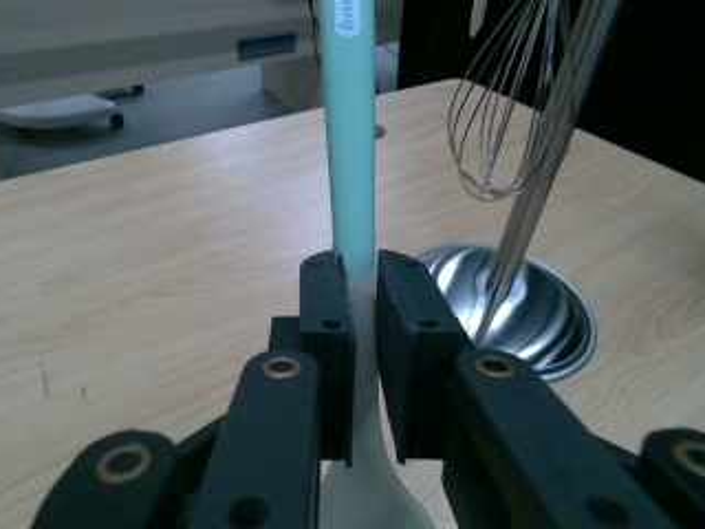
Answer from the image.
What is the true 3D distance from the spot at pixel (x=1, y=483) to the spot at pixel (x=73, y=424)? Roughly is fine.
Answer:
4 cm
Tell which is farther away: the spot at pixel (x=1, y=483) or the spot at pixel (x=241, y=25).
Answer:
the spot at pixel (x=241, y=25)
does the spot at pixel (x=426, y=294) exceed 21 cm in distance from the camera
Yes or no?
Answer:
no
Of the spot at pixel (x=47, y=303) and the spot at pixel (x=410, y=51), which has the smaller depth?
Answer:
the spot at pixel (x=47, y=303)
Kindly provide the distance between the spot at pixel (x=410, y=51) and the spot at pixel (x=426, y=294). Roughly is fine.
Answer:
164 cm
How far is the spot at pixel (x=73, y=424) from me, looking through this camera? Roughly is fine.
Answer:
26 cm
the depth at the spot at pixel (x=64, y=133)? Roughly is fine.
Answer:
168 cm
